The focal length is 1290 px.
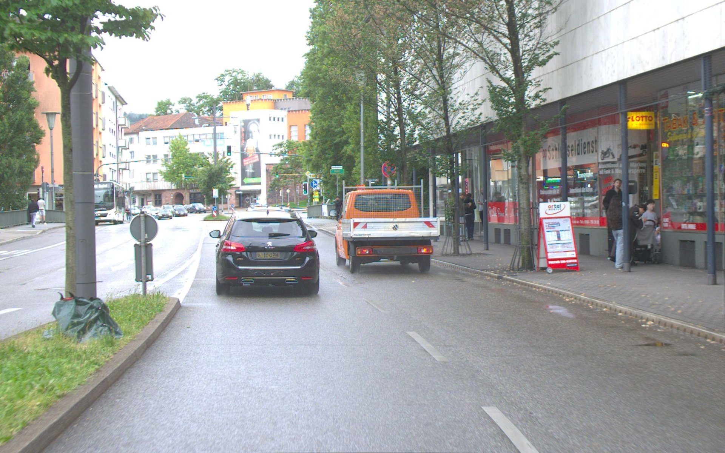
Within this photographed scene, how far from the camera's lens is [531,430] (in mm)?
9023

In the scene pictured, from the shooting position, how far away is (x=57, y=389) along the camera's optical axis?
9.47 meters

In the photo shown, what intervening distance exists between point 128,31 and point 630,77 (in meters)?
14.2

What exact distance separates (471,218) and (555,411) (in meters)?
33.3

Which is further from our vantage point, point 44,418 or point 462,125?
point 462,125

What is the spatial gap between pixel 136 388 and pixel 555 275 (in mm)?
16027

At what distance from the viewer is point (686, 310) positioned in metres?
17.7

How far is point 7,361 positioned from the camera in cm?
1121

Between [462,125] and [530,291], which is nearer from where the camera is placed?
[530,291]

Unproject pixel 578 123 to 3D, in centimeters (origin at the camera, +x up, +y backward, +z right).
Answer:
(223, -2940, 497)

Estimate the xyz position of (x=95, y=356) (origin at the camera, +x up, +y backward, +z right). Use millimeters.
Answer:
(-1210, -11747, -2404)

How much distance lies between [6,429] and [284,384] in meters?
3.69

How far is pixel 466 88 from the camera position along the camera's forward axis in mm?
41979

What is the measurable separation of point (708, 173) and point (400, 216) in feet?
24.9

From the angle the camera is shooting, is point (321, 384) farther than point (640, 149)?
No

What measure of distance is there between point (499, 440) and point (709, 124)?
18317 millimetres

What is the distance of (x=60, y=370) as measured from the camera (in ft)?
35.1

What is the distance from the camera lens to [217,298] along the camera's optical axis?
2106 cm

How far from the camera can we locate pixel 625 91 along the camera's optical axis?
25863 mm

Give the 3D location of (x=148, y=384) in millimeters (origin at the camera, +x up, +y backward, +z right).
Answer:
(-1390, -11101, -1819)

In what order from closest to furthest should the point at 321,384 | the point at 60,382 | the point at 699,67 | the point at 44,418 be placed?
the point at 44,418
the point at 60,382
the point at 321,384
the point at 699,67

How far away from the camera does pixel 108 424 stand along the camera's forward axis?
9.03 m

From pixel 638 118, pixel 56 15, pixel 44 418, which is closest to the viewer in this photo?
pixel 44 418
